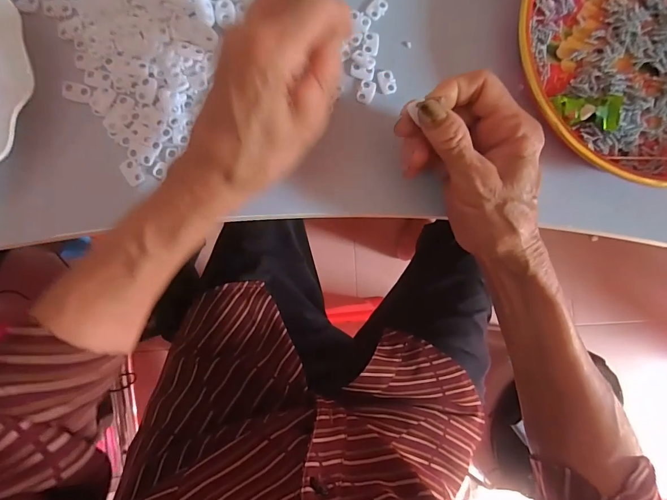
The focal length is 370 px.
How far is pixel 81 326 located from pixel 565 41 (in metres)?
0.398

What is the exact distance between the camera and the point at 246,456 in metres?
0.286

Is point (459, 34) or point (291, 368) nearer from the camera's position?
point (459, 34)

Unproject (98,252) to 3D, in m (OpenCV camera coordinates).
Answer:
(-0.136, 0.001, 0.216)

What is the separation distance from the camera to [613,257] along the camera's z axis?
0.972 metres

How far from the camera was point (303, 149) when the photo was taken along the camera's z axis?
20.8cm

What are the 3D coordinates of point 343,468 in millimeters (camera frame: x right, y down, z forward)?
(8, 169, 289)

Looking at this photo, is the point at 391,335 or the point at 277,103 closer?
the point at 277,103

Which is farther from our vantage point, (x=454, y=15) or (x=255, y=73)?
(x=454, y=15)

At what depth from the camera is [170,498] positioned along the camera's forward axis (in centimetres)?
24.0

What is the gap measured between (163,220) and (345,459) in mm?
230

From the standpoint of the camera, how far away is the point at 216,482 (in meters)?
0.261

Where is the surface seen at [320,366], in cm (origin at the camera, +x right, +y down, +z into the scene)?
(-1.5, 13.0, 41.6)

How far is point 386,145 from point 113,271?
20.2 cm

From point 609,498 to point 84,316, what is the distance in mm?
355

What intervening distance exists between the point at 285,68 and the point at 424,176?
13.6cm

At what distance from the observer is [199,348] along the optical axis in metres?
0.414

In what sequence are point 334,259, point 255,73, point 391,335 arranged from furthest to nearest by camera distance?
point 334,259 → point 391,335 → point 255,73

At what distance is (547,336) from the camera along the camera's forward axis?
0.255 m

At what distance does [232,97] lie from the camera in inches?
7.15

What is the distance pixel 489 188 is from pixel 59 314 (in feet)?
0.846

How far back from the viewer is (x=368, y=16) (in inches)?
11.33

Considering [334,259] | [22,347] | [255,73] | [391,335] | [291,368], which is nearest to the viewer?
[255,73]
